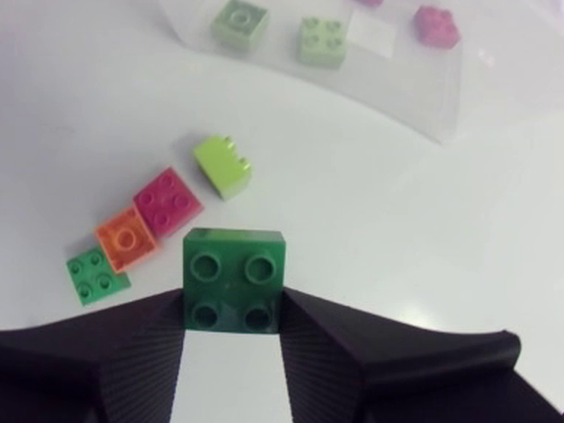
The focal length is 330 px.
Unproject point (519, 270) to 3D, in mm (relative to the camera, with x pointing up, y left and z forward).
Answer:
(-49, -206, 230)

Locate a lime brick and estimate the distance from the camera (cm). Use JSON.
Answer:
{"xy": [221, 166], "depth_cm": 18.4}

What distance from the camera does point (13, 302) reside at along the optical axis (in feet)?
0.614

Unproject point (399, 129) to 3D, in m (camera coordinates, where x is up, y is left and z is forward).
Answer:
(0.060, -0.088, 0.231)

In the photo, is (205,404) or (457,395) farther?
(205,404)

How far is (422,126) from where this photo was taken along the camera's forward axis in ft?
0.753

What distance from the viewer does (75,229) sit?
200 mm

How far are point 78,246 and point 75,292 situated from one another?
0.033m

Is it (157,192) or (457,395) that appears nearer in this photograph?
(457,395)

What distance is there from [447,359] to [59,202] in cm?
24.4

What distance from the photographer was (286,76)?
227 millimetres

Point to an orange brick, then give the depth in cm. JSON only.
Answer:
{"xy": [125, 236], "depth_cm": 18.6}

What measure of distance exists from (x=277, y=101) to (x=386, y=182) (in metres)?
0.094

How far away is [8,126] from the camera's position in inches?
7.95

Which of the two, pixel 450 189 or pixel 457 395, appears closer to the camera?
pixel 457 395

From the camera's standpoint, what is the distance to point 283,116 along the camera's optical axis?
223 millimetres

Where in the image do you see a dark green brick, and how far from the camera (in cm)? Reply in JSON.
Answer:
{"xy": [236, 278], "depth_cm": 9.5}

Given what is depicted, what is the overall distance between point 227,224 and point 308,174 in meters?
0.062

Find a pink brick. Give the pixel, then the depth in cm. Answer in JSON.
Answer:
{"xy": [167, 201], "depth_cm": 19.0}

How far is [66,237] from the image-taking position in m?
0.198

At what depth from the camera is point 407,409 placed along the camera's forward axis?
0.039m
